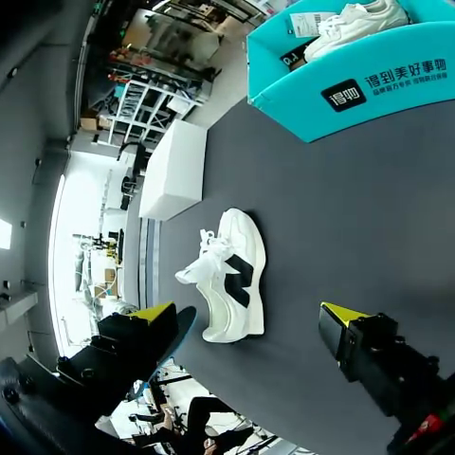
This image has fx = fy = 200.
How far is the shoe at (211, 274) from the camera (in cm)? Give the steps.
Real size ≈ 16.6 cm
Edges: (176, 274), (260, 276)
Apparent size = √((260 − 176)² + (276 − 274)²) = 84 px
Depth = focal length × real size ÷ apparent size = 200 × 16.6 ÷ 84 = 39.5 cm
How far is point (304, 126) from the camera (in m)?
0.303
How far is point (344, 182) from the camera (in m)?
0.295
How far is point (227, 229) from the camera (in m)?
0.420
